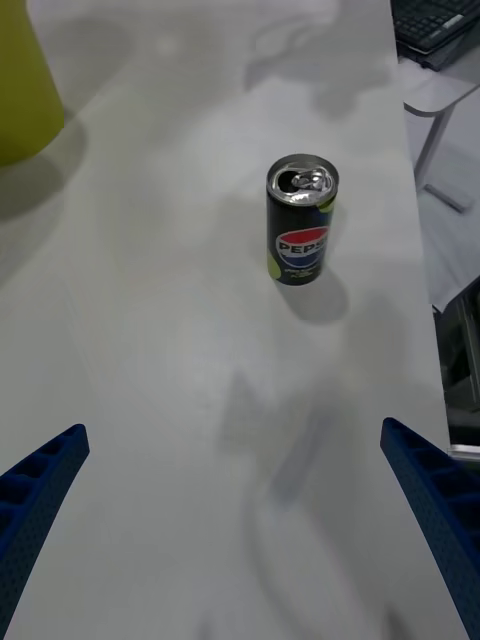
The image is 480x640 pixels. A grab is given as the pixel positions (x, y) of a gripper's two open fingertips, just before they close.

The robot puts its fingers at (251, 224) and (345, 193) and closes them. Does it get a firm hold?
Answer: Yes

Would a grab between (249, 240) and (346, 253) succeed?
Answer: No

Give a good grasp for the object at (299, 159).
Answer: [[254, 206], [347, 210]]

